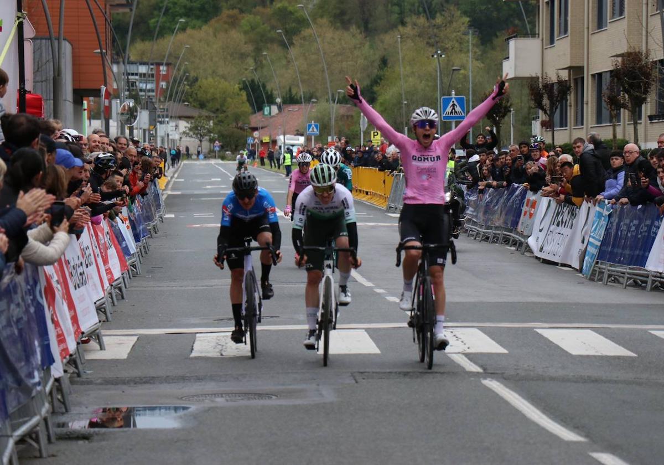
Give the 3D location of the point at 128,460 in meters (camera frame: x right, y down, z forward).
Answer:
(-1.13, 1.27, 6.90)

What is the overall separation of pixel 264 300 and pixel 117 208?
2.47 meters

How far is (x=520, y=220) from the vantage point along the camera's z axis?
23.5 meters

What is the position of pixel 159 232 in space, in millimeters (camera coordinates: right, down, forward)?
(-3914, 6, 28250)

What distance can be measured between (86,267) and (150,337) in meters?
0.94

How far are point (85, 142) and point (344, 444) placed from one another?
34.3 ft

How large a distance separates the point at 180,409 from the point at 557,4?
4320 centimetres

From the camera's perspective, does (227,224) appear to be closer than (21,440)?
No

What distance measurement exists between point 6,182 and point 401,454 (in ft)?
9.15

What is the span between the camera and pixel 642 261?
55.4ft

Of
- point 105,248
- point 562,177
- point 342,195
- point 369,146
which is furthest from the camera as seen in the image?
point 369,146

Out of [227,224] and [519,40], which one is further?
[519,40]

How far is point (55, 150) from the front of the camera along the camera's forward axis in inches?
384

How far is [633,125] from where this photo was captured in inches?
1495

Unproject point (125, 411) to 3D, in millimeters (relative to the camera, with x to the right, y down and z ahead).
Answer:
(-1385, 1203, 8359)

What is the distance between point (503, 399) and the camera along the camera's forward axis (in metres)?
8.61

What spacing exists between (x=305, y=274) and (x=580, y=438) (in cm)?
1120

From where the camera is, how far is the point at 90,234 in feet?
42.7

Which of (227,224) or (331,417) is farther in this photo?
(227,224)

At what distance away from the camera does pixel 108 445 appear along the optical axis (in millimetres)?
7305

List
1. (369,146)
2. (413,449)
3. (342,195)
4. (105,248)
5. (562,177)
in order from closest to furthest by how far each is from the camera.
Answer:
(413,449) → (342,195) → (105,248) → (562,177) → (369,146)

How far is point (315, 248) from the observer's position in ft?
34.3

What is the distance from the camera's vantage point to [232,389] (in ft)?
30.2
